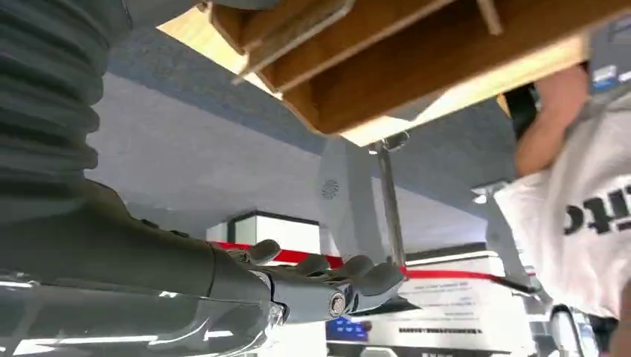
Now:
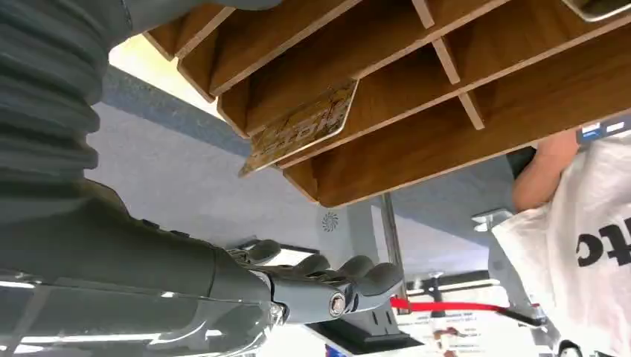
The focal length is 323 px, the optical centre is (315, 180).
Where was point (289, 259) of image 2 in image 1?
[290, 230]
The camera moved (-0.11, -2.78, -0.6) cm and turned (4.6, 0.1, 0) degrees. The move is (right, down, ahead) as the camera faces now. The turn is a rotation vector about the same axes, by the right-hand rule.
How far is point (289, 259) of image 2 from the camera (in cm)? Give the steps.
Match in image 1: (290, 230)
Lens distortion: small
Without the rotation = (290, 230) rotated by (-4.6, -0.1, 0) degrees = (289, 257)
Shift in y = 257 - 259 = -2 px, too small to triangulate
Estimated depth ~ 379.4 cm
